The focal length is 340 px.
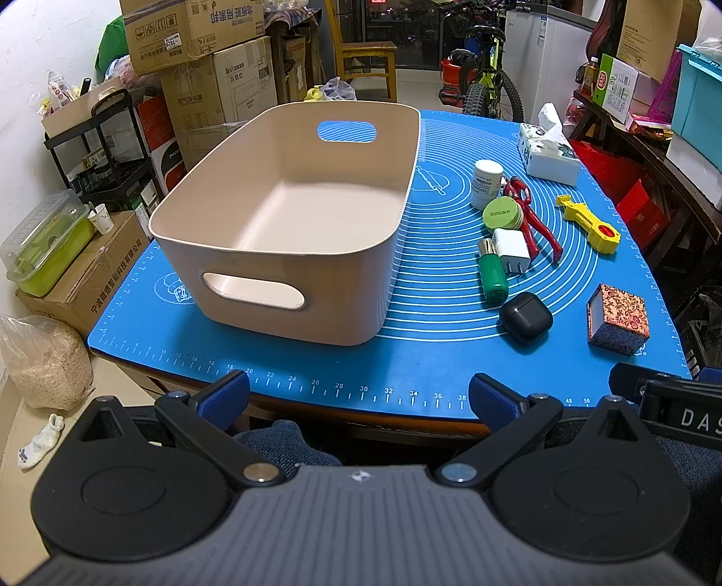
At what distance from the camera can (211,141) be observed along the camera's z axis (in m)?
0.971

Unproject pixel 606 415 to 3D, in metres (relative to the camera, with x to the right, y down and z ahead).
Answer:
(0.067, 0.033, 0.070)

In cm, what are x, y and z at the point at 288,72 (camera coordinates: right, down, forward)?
(-35.6, -106.9, 132.5)

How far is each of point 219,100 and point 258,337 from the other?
0.927 meters

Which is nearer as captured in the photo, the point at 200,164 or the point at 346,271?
the point at 346,271

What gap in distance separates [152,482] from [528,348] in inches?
11.62

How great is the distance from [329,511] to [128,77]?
1288mm

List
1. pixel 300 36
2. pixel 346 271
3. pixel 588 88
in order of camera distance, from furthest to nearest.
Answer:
pixel 300 36 > pixel 588 88 > pixel 346 271

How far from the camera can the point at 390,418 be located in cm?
24.3

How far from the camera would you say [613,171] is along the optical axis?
89.4cm

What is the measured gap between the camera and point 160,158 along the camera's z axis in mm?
976

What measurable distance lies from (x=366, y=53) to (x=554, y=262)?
6.245 ft

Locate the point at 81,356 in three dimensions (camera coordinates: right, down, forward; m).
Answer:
(-0.788, 0.171, 0.689)

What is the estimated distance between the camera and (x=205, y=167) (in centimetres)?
28.8

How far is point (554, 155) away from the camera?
0.434 m

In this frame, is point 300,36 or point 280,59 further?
point 300,36

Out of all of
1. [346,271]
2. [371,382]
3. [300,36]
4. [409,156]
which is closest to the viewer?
[346,271]

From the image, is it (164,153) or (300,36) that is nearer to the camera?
(164,153)

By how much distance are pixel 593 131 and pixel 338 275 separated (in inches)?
55.01

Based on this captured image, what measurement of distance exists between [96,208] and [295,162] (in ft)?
2.553

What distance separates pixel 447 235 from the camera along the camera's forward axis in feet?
1.238

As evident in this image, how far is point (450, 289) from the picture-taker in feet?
1.059

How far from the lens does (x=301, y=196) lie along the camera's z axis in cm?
43.4
